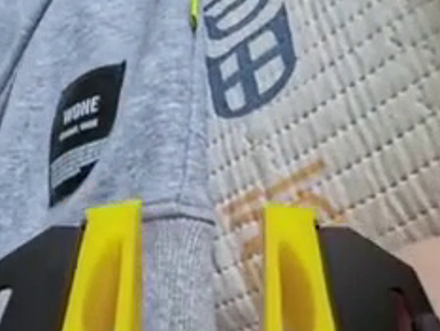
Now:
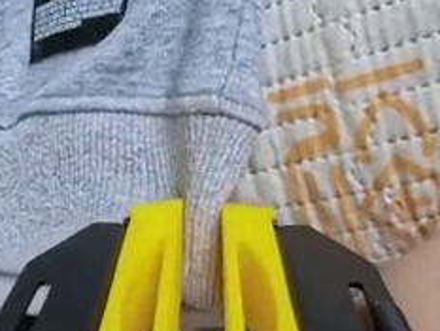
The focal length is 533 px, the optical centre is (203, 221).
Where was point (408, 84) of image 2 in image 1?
[316, 180]
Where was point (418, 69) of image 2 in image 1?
[321, 167]
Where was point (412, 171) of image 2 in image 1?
hidden
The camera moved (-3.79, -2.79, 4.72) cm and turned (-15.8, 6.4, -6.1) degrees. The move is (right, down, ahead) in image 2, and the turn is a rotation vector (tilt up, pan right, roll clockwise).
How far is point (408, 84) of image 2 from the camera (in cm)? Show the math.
Match in image 1: (316, 180)
Lens distortion: too large to triangulate
Depth by eye ≈ 15.9 cm
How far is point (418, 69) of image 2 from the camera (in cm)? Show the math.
Match in image 1: (321, 167)
Lens distortion: too large to triangulate
Depth by eye ≈ 15.6 cm
